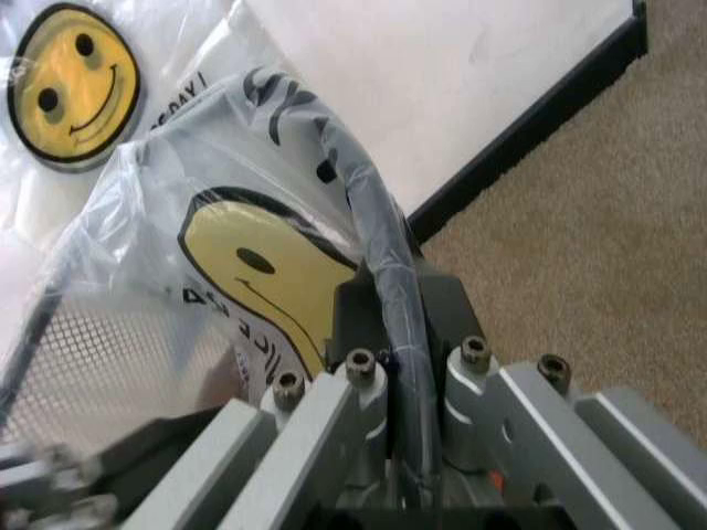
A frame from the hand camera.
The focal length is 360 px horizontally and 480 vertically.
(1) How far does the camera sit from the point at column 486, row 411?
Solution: about 8.6 centimeters
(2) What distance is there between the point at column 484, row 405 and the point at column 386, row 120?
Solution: about 39.1 centimeters
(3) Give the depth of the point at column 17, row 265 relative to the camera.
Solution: about 44.3 centimeters
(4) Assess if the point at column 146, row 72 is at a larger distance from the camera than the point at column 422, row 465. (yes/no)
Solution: yes
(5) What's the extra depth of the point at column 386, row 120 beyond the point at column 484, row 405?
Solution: about 35.6 centimeters
